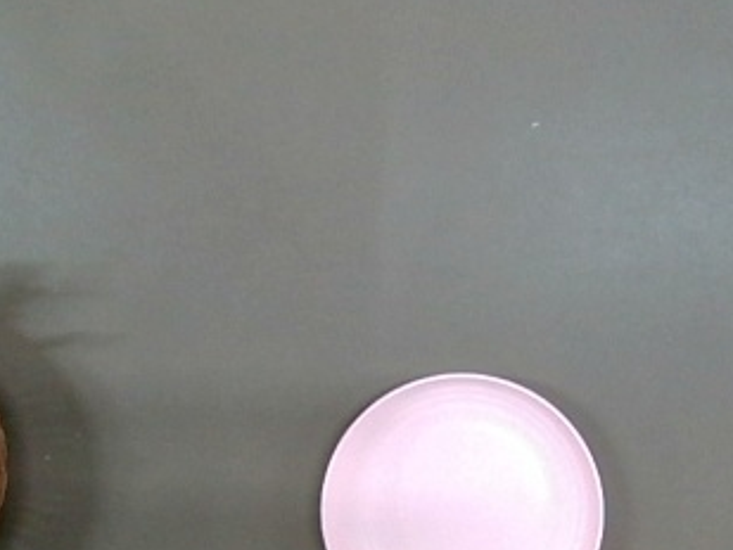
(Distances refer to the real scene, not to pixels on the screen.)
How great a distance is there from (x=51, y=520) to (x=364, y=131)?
0.36m

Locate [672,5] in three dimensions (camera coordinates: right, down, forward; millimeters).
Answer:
(213, -187, 632)

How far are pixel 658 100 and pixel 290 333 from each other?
12.09 inches

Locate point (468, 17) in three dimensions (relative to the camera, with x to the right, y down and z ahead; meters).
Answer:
(0.073, -0.179, 0.654)

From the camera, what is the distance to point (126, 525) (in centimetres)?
68.7

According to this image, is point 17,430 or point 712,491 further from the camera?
point 17,430

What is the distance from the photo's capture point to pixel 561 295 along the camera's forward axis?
2.100 ft

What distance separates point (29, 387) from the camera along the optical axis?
2.296ft

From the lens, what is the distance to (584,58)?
2.102ft

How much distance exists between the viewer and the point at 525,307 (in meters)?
0.64

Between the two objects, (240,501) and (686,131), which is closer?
(686,131)

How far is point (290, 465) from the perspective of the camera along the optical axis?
668 millimetres

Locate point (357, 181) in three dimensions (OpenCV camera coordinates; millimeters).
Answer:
(-5, -65, 664)

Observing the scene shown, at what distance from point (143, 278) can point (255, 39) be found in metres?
0.19

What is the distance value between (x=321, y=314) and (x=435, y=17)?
0.731 feet

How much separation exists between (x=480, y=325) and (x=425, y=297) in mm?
44

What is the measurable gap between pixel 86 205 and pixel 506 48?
31.9 centimetres

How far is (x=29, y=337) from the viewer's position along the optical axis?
0.70m

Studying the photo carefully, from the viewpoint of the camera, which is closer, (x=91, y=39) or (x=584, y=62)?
(x=584, y=62)

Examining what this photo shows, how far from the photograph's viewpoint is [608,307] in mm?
635

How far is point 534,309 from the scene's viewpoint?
0.64m
